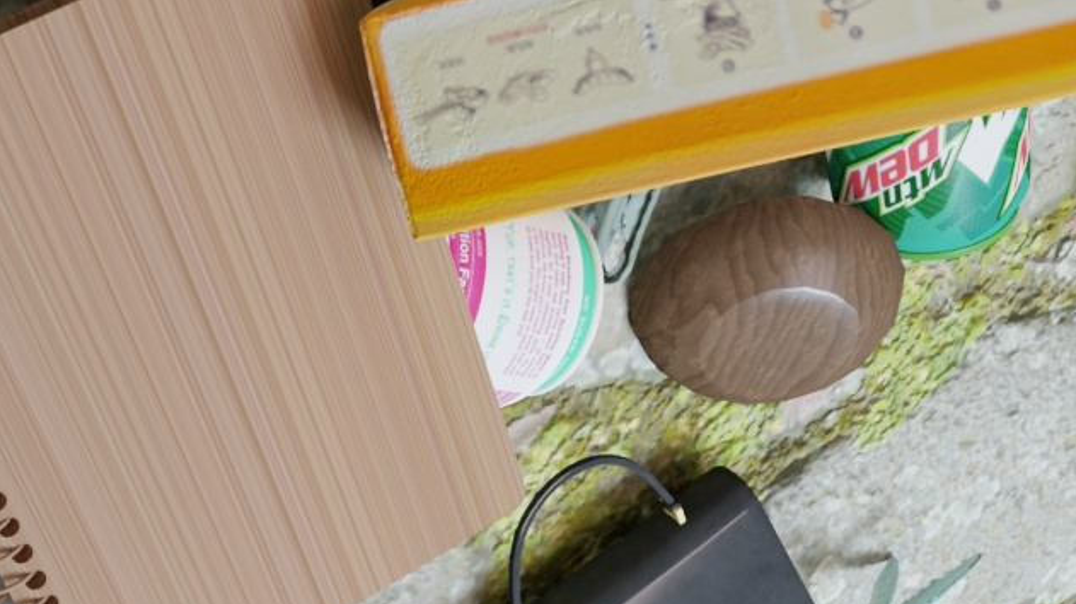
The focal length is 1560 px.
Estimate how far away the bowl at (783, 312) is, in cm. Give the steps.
Edge pixels: (628, 296), (901, 296)
True size ≈ 11.6 cm
Size in pixels = 901 − 628 = 273 px
Depth = focal length × true size ÷ size in pixels = 1560 × 11.6 ÷ 273 = 66.3 cm
